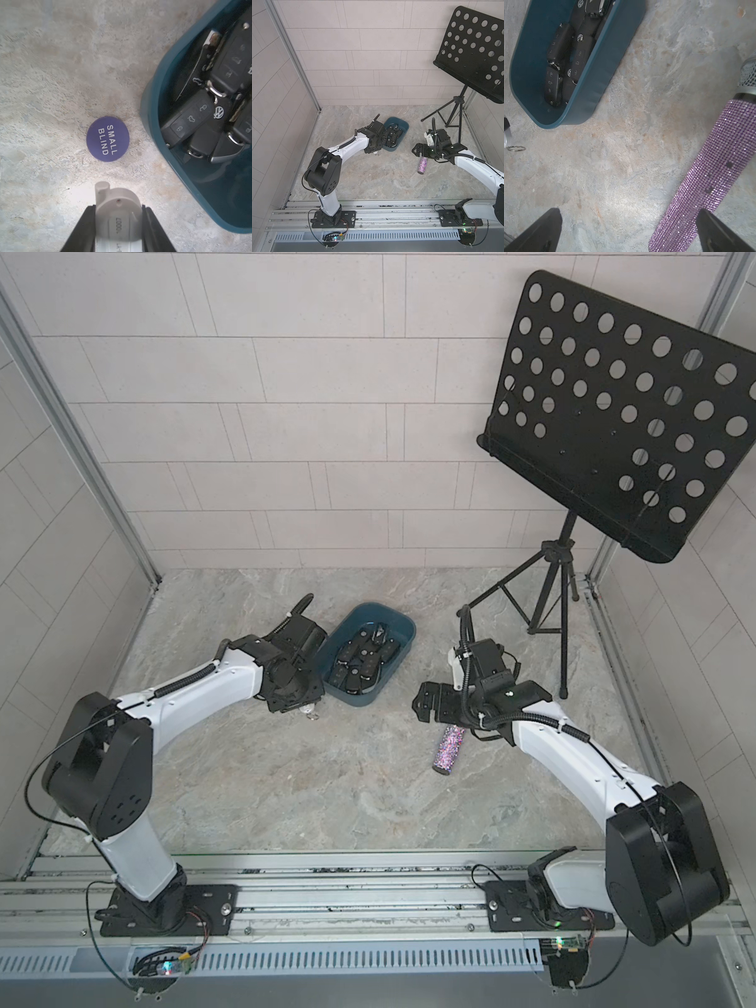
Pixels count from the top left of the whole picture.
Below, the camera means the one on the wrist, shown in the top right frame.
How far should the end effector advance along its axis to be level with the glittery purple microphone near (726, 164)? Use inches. 1.6 in
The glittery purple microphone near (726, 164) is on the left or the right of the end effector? right
